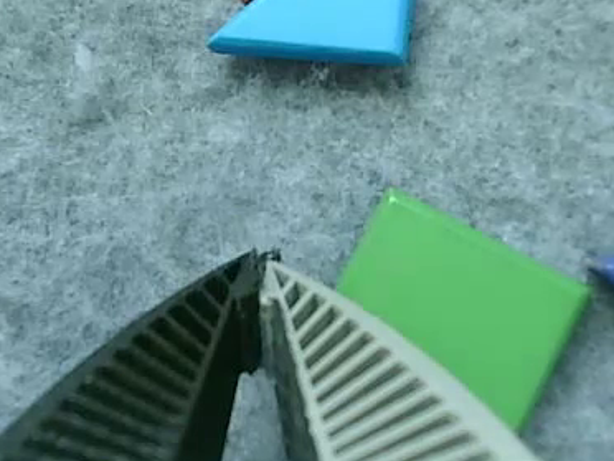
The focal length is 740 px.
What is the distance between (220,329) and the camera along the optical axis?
0.11 m

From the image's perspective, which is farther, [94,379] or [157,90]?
[157,90]

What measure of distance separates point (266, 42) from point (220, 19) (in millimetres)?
15

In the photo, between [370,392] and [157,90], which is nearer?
[370,392]

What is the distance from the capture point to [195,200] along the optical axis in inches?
5.36

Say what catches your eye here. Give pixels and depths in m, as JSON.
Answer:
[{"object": "green square", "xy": [466, 304], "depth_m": 0.121}]

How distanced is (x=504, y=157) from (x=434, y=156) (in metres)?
0.01

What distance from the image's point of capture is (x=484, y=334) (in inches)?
4.76

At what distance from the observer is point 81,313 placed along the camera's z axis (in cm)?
14.0

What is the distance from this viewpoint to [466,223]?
0.425 feet

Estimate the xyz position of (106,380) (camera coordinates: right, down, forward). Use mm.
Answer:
(-26, 19, 97)

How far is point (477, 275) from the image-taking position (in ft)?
0.40

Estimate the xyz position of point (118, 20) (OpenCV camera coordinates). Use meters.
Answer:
(-0.036, -0.039, 0.136)

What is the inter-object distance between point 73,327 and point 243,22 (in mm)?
65

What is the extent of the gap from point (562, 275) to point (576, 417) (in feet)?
0.08

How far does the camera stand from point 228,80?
0.13 meters

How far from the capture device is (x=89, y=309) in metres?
0.14

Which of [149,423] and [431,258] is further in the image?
[431,258]
